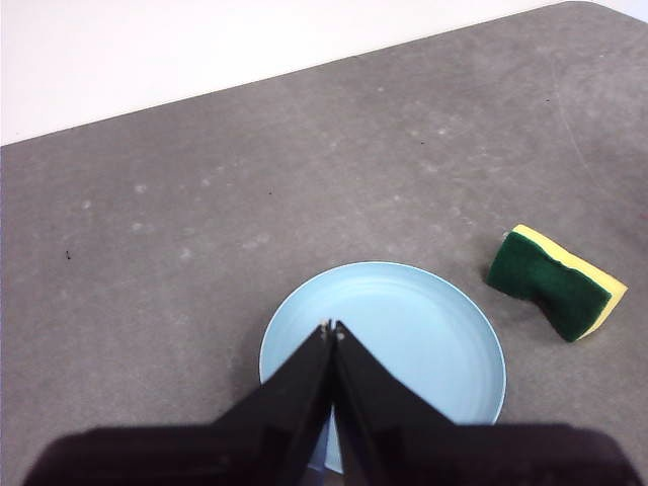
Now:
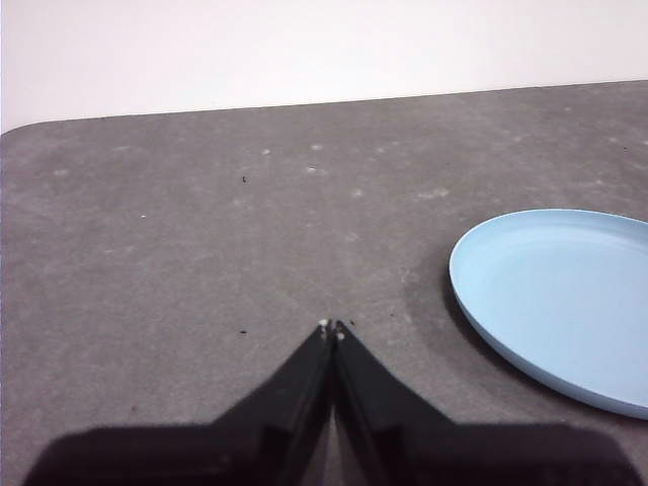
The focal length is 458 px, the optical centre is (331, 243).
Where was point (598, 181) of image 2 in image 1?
[396, 197]
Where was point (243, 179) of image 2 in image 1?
[67, 255]
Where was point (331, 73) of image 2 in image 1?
[142, 79]
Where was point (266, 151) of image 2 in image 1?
[87, 204]
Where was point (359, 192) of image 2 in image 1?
[188, 253]
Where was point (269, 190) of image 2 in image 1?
[97, 267]
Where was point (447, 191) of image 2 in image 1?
[268, 236]
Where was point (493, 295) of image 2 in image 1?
hidden
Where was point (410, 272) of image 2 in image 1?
[235, 354]
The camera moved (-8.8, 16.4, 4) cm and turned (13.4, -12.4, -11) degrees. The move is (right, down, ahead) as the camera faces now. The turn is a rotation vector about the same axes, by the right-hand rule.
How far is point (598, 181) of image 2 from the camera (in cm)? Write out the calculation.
Same point in image 1: (396, 197)
Lens distortion: small
Without the rotation = (396, 197) rotated by (-13.4, 12.4, 11) degrees = (500, 329)
Disparity in y = 329 - 181 = 148 px
Pixels from centre = 329 - 243 = 86 px
Depth = (focal length * move down - pixels from centre * move ahead) / disparity = (458 * 16.4 - 86 * 4) / 148 = (7511.2 - 344) / 148 = 7167.2 / 148 = 48.4 cm
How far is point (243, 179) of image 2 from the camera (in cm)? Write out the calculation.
Same point in image 1: (67, 255)
Lens distortion: small
Without the rotation = (67, 255) rotated by (-13.4, 12.4, 11) degrees = (174, 320)
Disparity in y = 320 - 179 = 141 px
Pixels from centre = 320 - 243 = 77 px
Depth = (focal length * move down - pixels from centre * move ahead) / disparity = (458 * 16.4 - 77 * 4) / 141 = (7511.2 - 308) / 141 = 7203.2 / 141 = 51.1 cm
